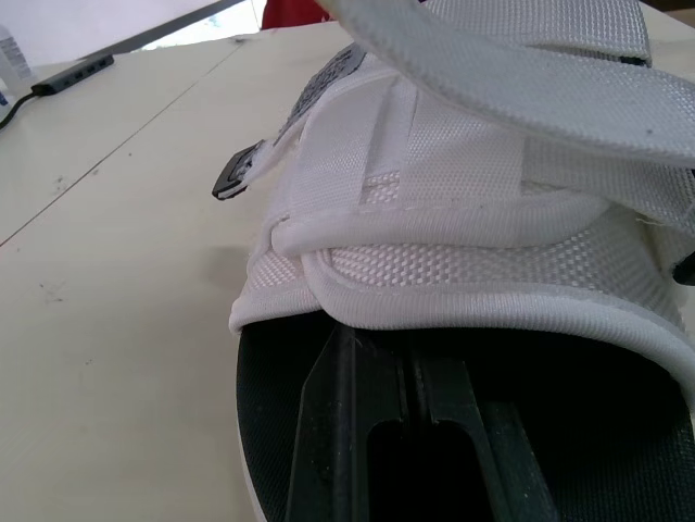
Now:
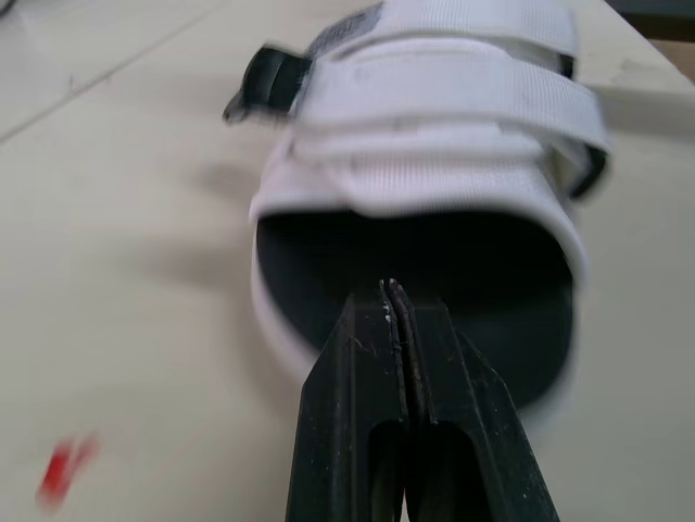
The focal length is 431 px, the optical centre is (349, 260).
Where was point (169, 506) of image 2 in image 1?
out of view
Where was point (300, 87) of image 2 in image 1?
moved
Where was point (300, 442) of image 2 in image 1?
on the gripper
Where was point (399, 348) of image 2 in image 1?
on the gripper
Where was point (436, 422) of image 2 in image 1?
on the gripper
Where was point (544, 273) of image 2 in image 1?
moved
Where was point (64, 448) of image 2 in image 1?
out of view
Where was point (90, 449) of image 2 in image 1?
out of view
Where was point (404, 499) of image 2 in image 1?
on the gripper
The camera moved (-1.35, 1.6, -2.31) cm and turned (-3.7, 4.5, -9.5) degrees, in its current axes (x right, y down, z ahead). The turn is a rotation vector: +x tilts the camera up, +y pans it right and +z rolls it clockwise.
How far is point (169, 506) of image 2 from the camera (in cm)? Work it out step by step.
Same point in image 1: out of view, so can't triangulate
Estimated depth ≈ 9.5 cm
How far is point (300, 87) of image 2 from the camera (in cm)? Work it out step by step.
Same point in image 1: it moved, so can't triangulate
Estimated depth ≈ 11.9 cm
